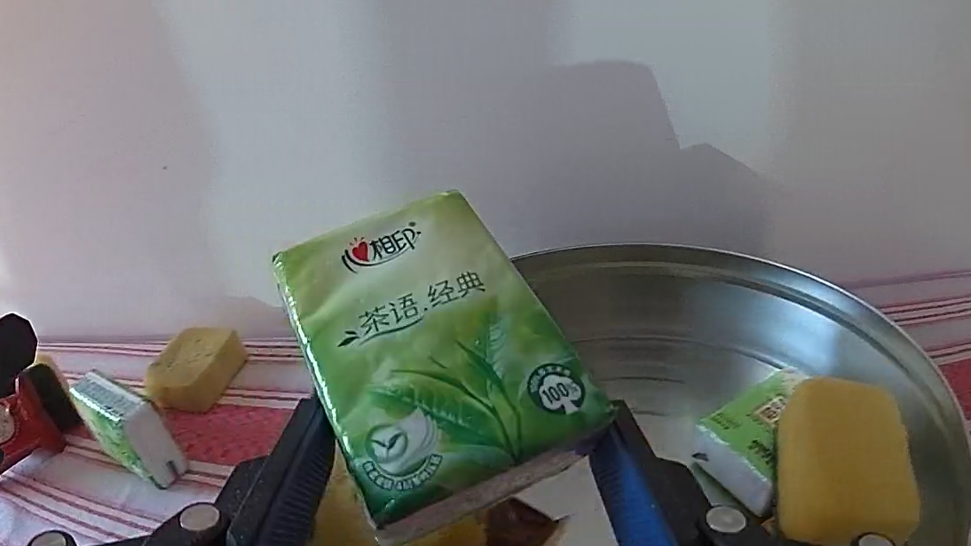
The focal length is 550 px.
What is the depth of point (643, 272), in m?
0.284
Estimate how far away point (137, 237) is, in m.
0.381
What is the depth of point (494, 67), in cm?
30.0
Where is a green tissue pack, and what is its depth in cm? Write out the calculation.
Location: (454, 393)
Edges: (324, 405), (547, 312)
Apparent size = √((547 - 324)² + (405 - 312)²) = 242 px
Physical size ≈ 5.0 cm
Distance from the camera = focal length × physical size / apparent size = 550 × 5.0 / 242 = 11.4 cm
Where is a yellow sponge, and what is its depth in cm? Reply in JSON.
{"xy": [193, 369], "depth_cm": 32.0}
